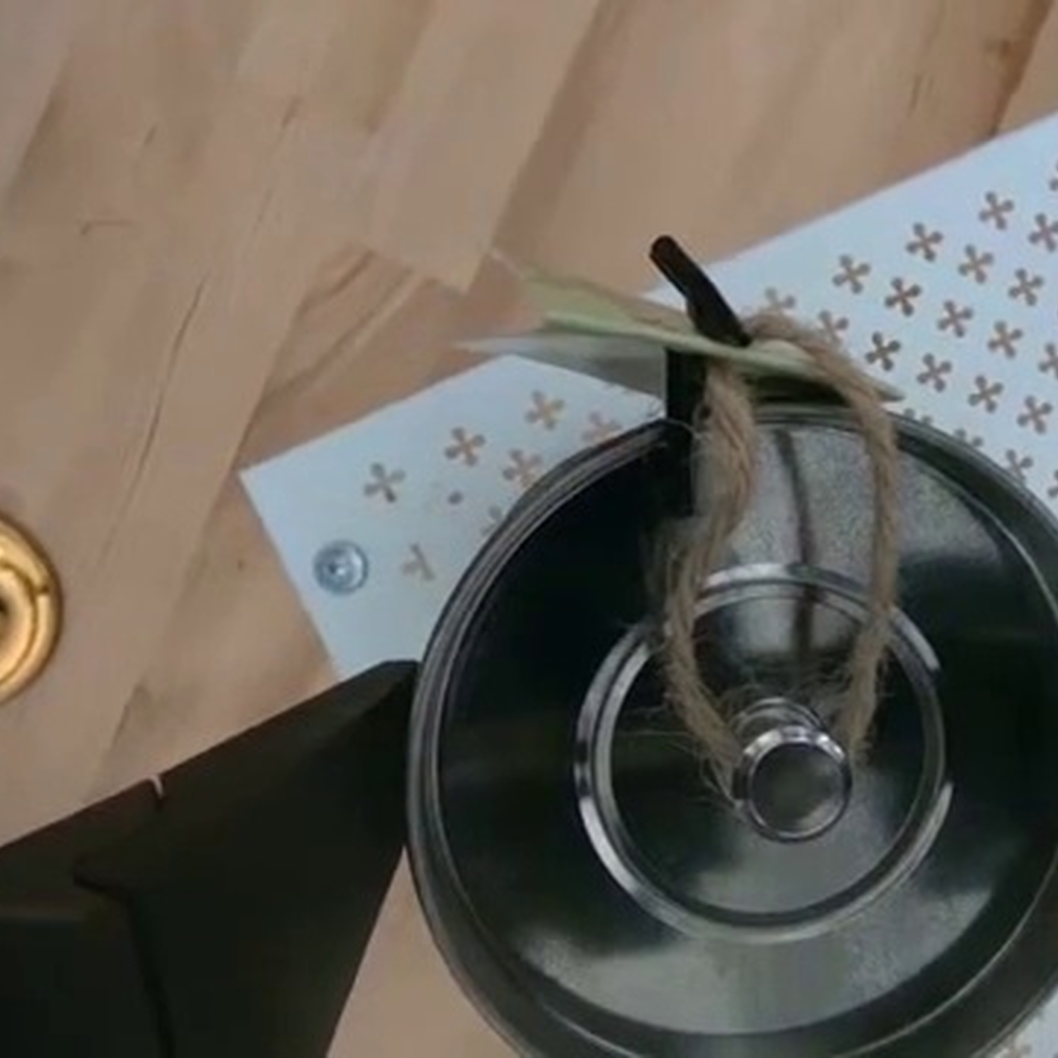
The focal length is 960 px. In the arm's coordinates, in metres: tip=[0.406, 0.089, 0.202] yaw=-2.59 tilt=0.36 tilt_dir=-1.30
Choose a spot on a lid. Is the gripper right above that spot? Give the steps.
Lid: pixel (844, 912)
Spot straight below the gripper: (767, 696)
Error right in the image ≈ 0.005 m
Error up in the image ≈ -0.020 m
Image right, in the arm's axes = (cos(yaw), sin(yaw)) = (cos(-2.59), sin(-2.59)) = (-0.852, -0.524)
Image up, in the arm's axes = (-sin(yaw), cos(yaw)) = (0.524, -0.852)
Move = error right × image right + error up × image up = 0.005 × (-0.852, -0.524) + (-0.020) × (0.524, -0.852) = (-0.015, 0.014) m
Goal = tip + move = (0.406, 0.089) + (-0.015, 0.014) = (0.391, 0.103) m
Distance to move = √((-0.015)² + 0.014²) = 0.021 m
Lined up (within 0.02 m)? 0.021 ≥ 0.02, so no
